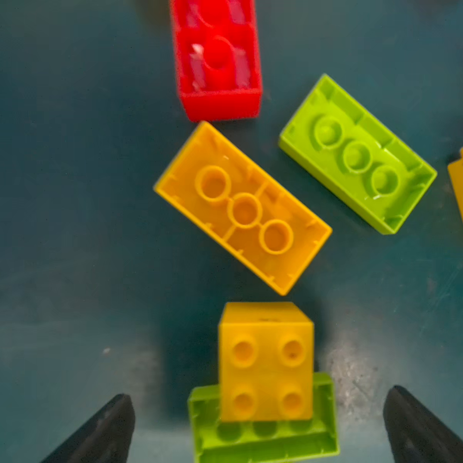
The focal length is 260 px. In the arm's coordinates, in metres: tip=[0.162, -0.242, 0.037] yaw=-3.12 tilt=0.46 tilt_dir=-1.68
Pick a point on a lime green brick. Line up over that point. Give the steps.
Lime green brick: at (263, 440)
Where the gripper would land: (250, 404)
Error right in the picture: about 0.007 m
Error up in the picture: about -0.026 m
Picture right, in the arm's axes = (cos(yaw), sin(yaw)) = (cos(-3.12), sin(-3.12)) = (-1.000, -0.022)
Picture up, in the arm's axes = (-sin(yaw), cos(yaw)) = (0.022, -1.000)
Move = error right * picture right + error up * picture up = 0.007 * (-1.000, -0.022) + (-0.026) * (0.022, -1.000) = (-0.008, 0.026) m
Target = tip + move = (0.162, -0.242) + (-0.008, 0.026) = (0.154, -0.216) m
Length of the move = sqrt((-0.008)^2 + 0.026^2) = 0.027 m
Lined up to begin with (within 0.02 m)? 0.027 >= 0.02, so no
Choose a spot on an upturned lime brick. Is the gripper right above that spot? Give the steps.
Upturned lime brick: at (358, 155)
Where the gripper would land: (250, 404)
Error right in the picture: about 0.049 m
Error up in the picture: about 0.090 m
Picture right, in the arm's axes = (cos(yaw), sin(yaw)) = (cos(-3.12), sin(-3.12)) = (-1.000, -0.022)
Picture up, in the arm's axes = (-sin(yaw), cos(yaw)) = (0.022, -1.000)
Move = error right * picture right + error up * picture up = 0.049 * (-1.000, -0.022) + 0.090 * (0.022, -1.000) = (-0.047, -0.091) m
Target = tip + move = (0.162, -0.242) + (-0.047, -0.091) = (0.115, -0.333) m
Length of the move = sqrt((-0.047)^2 + (-0.091)^2) = 0.102 m
Lined up (within 0.02 m)? 0.102 >= 0.02, so no
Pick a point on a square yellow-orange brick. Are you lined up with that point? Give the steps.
Square yellow-orange brick: at (265, 361)
Where the gripper would land: (250, 404)
Error right in the picture: about 0.005 m
Error up in the picture: about 0.017 m
Picture right, in the arm's axes = (cos(yaw), sin(yaw)) = (cos(-3.12), sin(-3.12)) = (-1.000, -0.022)
Picture up, in the arm's axes = (-sin(yaw), cos(yaw)) = (0.022, -1.000)
Move = error right * picture right + error up * picture up = 0.005 * (-1.000, -0.022) + 0.017 * (0.022, -1.000) = (-0.005, -0.017) m
Target = tip + move = (0.162, -0.242) + (-0.005, -0.017) = (0.157, -0.259) m
Length of the move = sqrt((-0.005)^2 + (-0.017)^2) = 0.018 m
Lined up (within 0.02 m)? 0.018 < 0.02, so yes
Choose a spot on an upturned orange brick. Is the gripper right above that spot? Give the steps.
Upturned orange brick: at (244, 209)
Where the gripper would land: (250, 404)
Error right in the picture: about -0.001 m
Error up in the picture: about 0.067 m
Picture right, in the arm's axes = (cos(yaw), sin(yaw)) = (cos(-3.12), sin(-3.12)) = (-1.000, -0.022)
Picture up, in the arm's axes = (-sin(yaw), cos(yaw)) = (0.022, -1.000)
Move = error right * picture right + error up * picture up = -0.001 * (-1.000, -0.022) + 0.067 * (0.022, -1.000) = (0.002, -0.067) m
Target = tip + move = (0.162, -0.242) + (0.002, -0.067) = (0.164, -0.309) m
Length of the move = sqrt(0.002^2 + (-0.067)^2) = 0.067 m
Lined up (within 0.02 m)? 0.067 >= 0.02, so no
